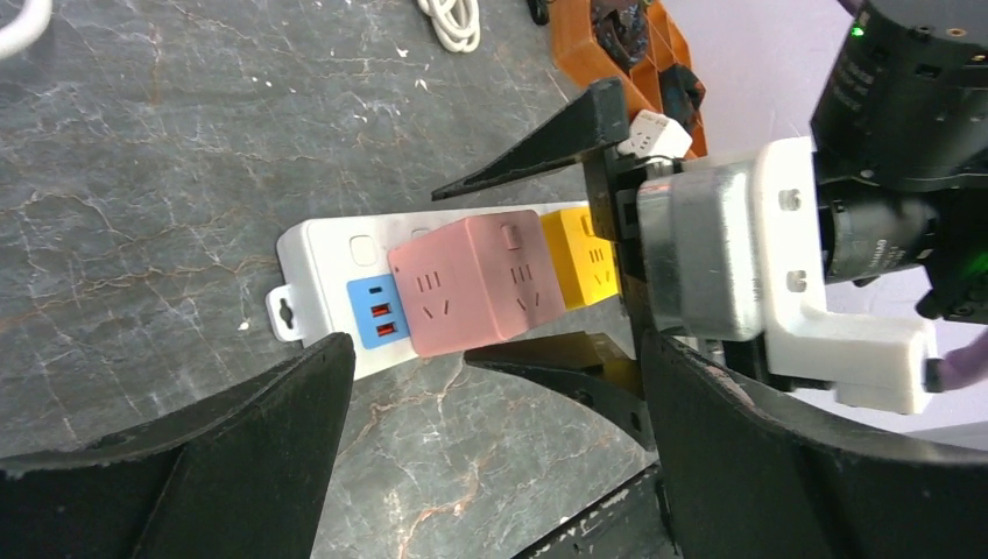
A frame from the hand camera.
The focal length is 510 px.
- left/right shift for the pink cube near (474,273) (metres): 0.010 left
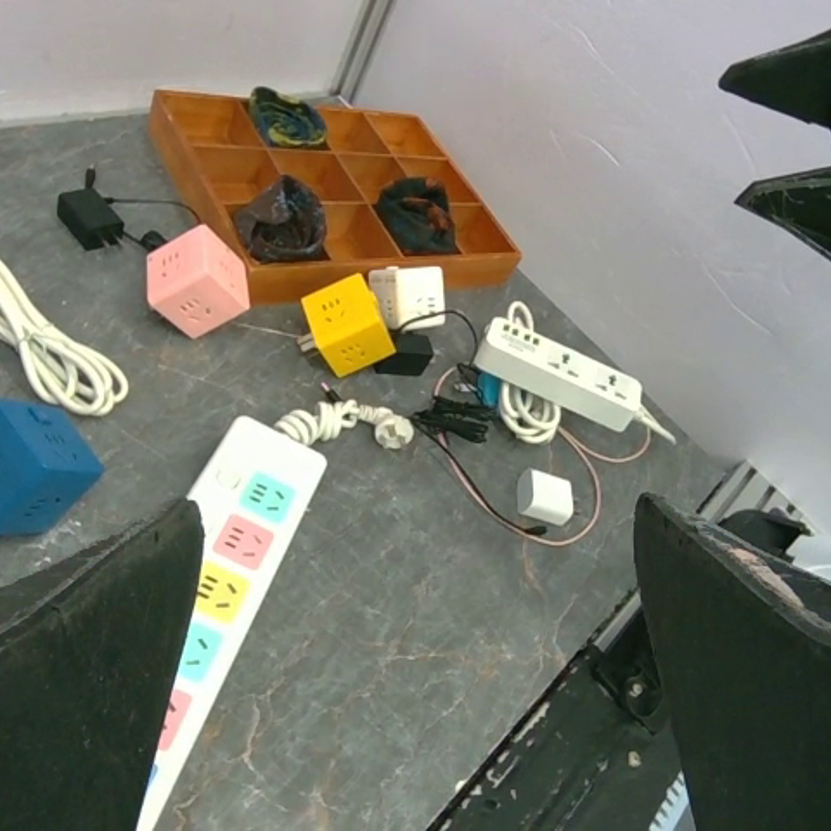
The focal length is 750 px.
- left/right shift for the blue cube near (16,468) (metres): 0.235 left
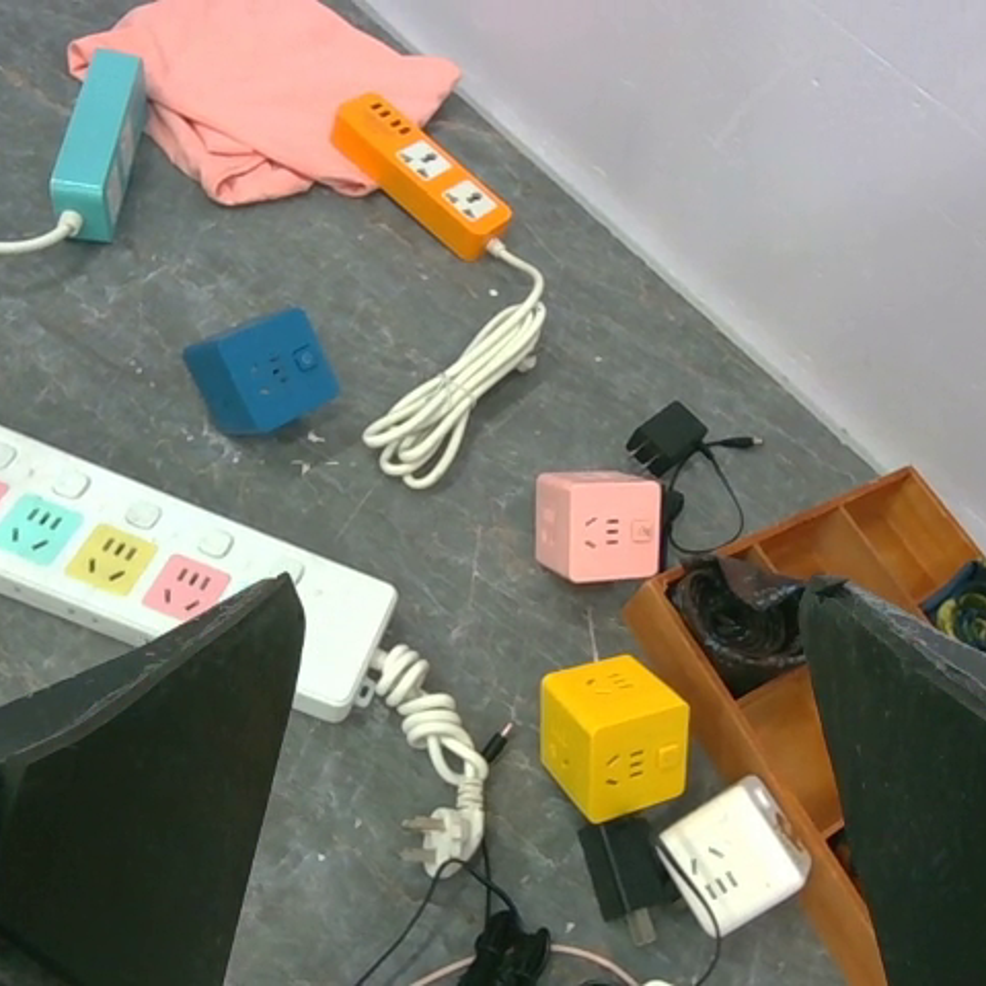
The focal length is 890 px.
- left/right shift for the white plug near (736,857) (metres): 0.090 right
